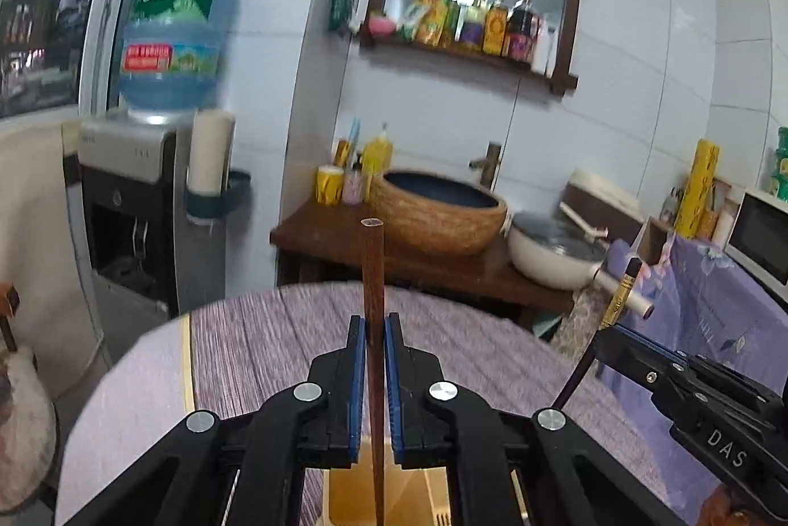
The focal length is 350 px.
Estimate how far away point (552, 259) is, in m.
0.738
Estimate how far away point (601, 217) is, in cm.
86.5
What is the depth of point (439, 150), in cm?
113.7
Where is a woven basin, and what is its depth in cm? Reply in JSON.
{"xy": [437, 213], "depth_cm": 77.8}
